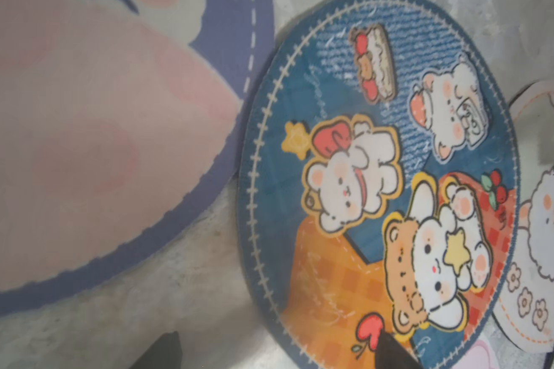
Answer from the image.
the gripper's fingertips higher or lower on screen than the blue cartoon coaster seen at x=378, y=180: lower
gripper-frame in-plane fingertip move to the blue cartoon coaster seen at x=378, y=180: 4.5 cm right, 2.7 cm up
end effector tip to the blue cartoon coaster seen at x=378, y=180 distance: 7.5 cm
